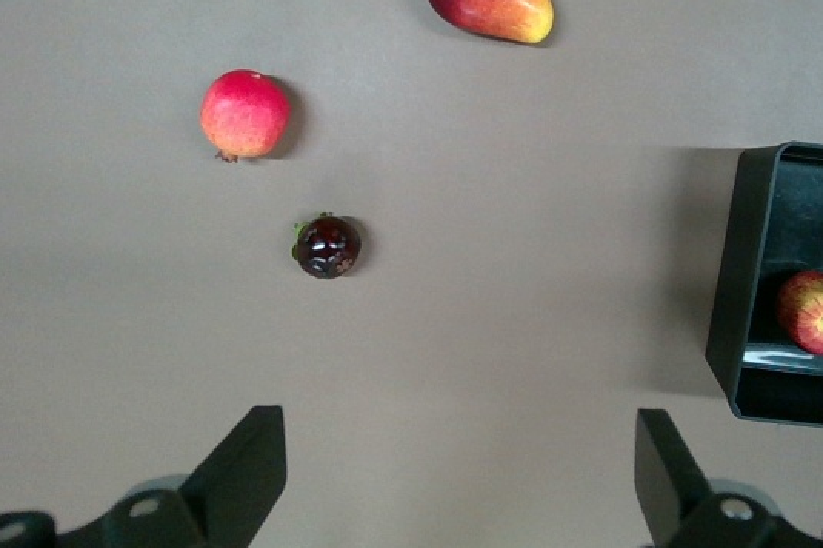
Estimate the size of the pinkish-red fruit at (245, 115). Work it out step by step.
Physical span ≈ 7.5 cm
Edges: (223, 76), (267, 152)
Span in the image = √((267 - 223)² + (152 - 76)²) = 88 px
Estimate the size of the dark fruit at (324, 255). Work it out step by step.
Physical span ≈ 5.9 cm
Edges: (320, 278), (333, 216)
Span in the image = √((333 - 320)² + (278 - 216)²) = 63 px
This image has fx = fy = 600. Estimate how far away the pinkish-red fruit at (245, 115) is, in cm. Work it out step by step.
Distance from the camera = focal length · physical span / span in the image = 600 · 7.5 / 88 = 51.1 cm
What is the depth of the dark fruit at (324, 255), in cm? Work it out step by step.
Distance from the camera = focal length · physical span / span in the image = 600 · 5.9 / 63 = 56.2 cm
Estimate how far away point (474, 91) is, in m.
0.577
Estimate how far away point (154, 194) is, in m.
0.599
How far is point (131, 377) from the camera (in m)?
0.629
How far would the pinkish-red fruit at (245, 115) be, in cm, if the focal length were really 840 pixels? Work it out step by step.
Distance from the camera = focal length · physical span / span in the image = 840 · 7.5 / 88 = 71.6 cm
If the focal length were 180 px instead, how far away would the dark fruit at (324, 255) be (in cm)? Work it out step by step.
Distance from the camera = focal length · physical span / span in the image = 180 · 5.9 / 63 = 16.9 cm
